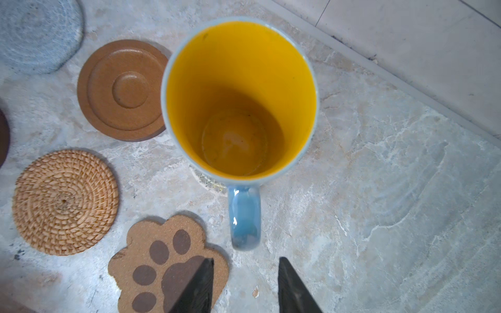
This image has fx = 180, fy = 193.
Q: how far are the fingertips from the paw-shaped coaster located at <154, 268>? Approx. 0.147 m
